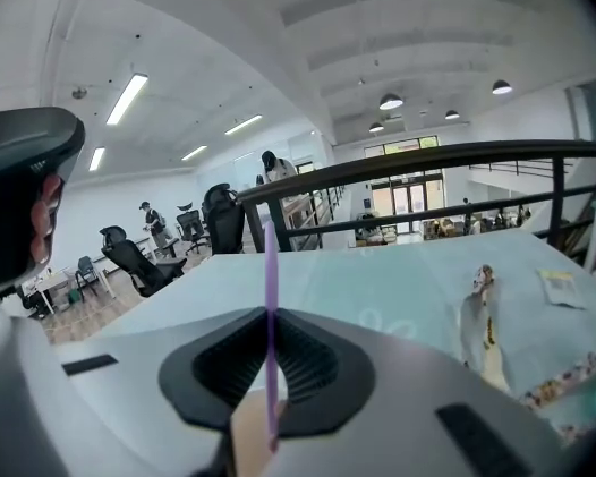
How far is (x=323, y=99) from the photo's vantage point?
4.499 m

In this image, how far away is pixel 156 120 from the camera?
2969 millimetres

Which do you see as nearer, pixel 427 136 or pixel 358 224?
pixel 358 224

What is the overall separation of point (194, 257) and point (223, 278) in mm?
4057

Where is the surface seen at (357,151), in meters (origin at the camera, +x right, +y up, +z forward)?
(2.388, 3.361, 6.080)

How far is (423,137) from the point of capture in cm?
487.0

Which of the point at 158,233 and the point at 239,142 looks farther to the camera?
the point at 239,142

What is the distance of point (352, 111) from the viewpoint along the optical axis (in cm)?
535.8

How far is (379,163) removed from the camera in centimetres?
56.1

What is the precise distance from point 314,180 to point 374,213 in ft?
24.409

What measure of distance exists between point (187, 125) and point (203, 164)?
1.476m

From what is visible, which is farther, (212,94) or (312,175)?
(212,94)

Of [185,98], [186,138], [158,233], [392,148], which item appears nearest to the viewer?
[185,98]

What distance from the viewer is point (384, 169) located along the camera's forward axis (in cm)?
55.9

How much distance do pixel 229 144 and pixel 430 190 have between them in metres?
8.132

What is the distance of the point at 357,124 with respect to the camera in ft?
18.214

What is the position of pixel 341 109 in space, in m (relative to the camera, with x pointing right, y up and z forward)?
(1.725, 4.720, 5.296)

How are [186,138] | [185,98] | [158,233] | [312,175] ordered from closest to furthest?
[312,175], [185,98], [158,233], [186,138]

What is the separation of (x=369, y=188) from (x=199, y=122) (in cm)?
693.9

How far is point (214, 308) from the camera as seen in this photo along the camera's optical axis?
39.0 centimetres

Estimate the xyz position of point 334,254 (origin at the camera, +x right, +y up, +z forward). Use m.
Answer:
(0.120, -0.052, 0.553)

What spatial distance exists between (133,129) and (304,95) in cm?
450.2

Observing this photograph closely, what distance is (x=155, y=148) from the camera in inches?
161.39
